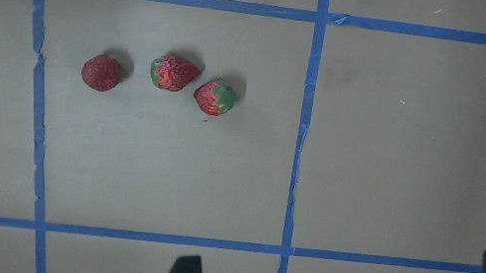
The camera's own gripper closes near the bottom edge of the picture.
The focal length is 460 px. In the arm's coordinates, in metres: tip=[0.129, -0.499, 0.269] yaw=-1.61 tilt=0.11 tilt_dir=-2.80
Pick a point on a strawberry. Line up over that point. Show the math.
Strawberry: pixel (172, 72)
Going straight down, the gripper lands at: (308, 102)
Error right in the picture ≈ -0.114 m
Error up in the picture ≈ 0.036 m
Picture right, in the arm's axes = (cos(yaw), sin(yaw)) = (cos(-1.61), sin(-1.61)) = (-0.039, -0.999)
Picture up, in the arm's axes = (-sin(yaw), cos(yaw)) = (0.999, -0.039)
Move = error right × picture right + error up × picture up = -0.114 × (-0.039, -0.999) + 0.036 × (0.999, -0.039) = (0.040, 0.112) m
Goal = tip + move = (0.129, -0.499) + (0.040, 0.112) = (0.169, -0.387) m
Length of the move = √(0.040² + 0.112²) = 0.119 m
Lined up to begin with (within 0.02 m)? 0.119 ≥ 0.02, so no
